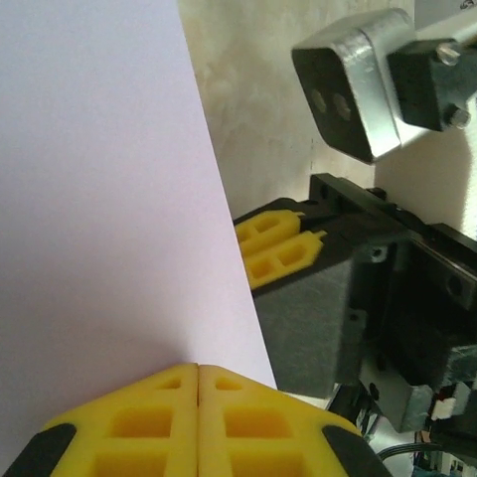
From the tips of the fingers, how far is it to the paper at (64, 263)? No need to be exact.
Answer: The distance from the fingertips to the paper at (64, 263) is 5 centimeters.
